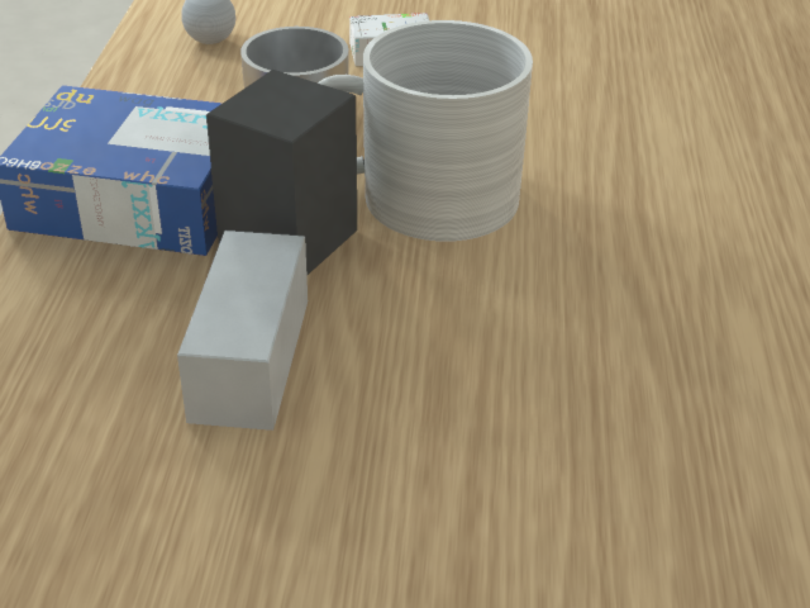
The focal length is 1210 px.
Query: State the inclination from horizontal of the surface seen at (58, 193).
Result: ~90°
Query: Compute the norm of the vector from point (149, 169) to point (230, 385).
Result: ~17.2cm
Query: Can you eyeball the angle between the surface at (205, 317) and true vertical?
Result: ~90°
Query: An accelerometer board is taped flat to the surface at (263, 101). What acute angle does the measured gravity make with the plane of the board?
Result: ~90°
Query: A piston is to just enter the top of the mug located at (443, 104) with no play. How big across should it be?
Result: ~8.9cm
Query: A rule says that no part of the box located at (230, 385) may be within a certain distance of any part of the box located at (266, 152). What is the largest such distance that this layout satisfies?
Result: ~1.6cm
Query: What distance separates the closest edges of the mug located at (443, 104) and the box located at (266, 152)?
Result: ~1.1cm
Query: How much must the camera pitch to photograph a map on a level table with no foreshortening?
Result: ~52°
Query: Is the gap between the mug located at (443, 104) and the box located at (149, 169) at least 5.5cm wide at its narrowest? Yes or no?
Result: no
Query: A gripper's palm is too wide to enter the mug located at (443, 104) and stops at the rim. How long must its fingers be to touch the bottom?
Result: ~9.2cm
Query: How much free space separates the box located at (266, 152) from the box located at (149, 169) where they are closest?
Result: ~0.6cm
